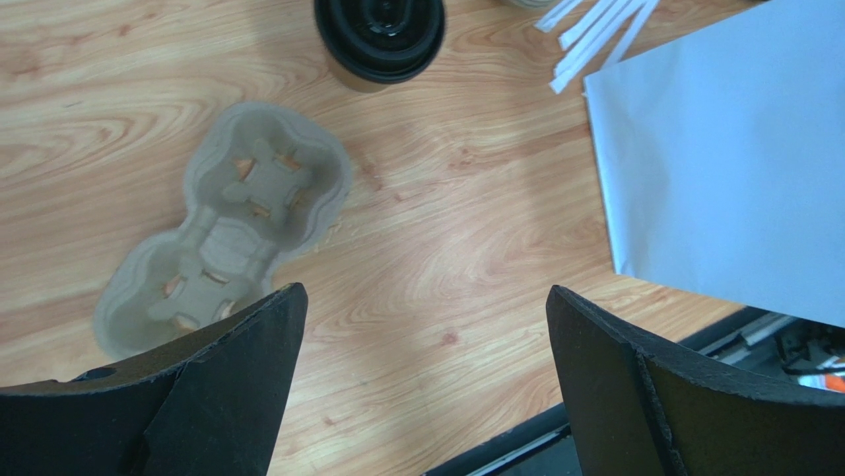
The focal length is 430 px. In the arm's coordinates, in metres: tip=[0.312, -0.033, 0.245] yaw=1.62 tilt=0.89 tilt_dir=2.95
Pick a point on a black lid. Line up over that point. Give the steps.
Black lid: at (383, 34)
Where the gripper would land: (350, 258)
Offset right in the picture ≈ 0.007 m
Offset up in the picture ≈ 0.149 m
Picture right, in the arm's axes = (cos(yaw), sin(yaw)) = (cos(1.62), sin(1.62)) = (-0.049, 0.999)
Picture up, in the arm's axes = (-sin(yaw), cos(yaw)) = (-0.999, -0.049)
Move = offset right × picture right + offset up × picture up = 0.007 × (-0.049, 0.999) + 0.149 × (-0.999, -0.049) = (-0.149, 0.000) m
New position = tip + move = (0.312, -0.033) + (-0.149, 0.000) = (0.163, -0.033) m
Distance to move = √((-0.149)² + 0.000²) = 0.149 m
Lined up before the move (within 0.02 m)? 0.149 ≥ 0.02, so no
